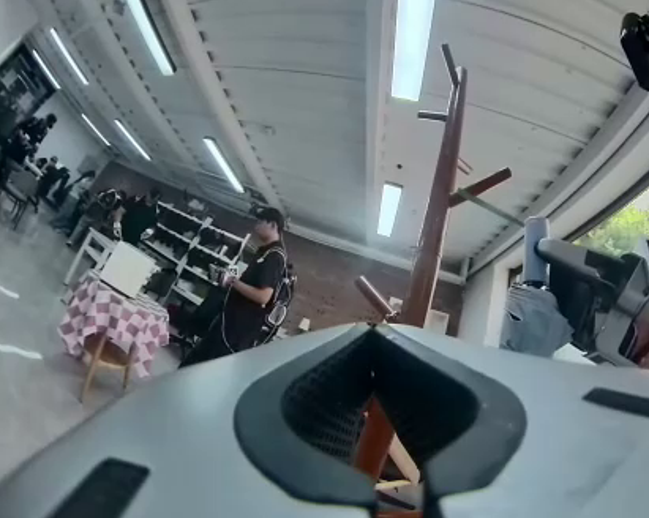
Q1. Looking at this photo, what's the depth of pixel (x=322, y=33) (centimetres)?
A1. 136.7 cm.

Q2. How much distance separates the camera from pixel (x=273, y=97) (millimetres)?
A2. 2228 mm.

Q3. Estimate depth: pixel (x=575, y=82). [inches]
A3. 30.3 in.

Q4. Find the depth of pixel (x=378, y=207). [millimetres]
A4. 3168 mm.

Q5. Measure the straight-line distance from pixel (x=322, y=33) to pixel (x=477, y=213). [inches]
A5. 103.2 in.

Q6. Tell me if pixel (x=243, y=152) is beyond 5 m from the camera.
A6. No.

